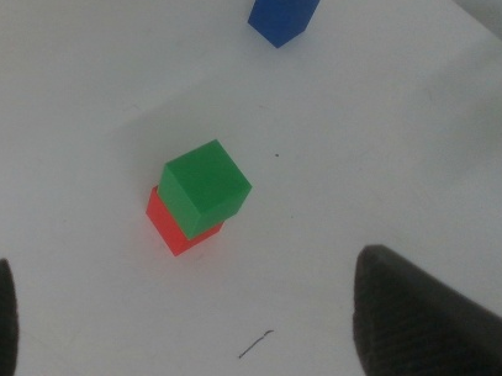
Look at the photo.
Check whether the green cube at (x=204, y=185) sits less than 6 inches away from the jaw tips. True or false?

false

